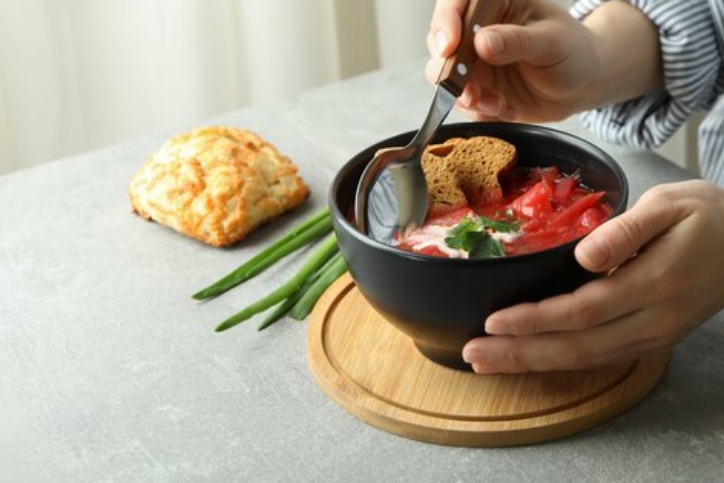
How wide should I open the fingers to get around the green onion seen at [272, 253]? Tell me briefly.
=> 10 mm
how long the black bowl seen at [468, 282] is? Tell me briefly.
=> Around 142 mm long.
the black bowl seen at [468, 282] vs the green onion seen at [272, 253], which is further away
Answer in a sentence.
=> The green onion is further.
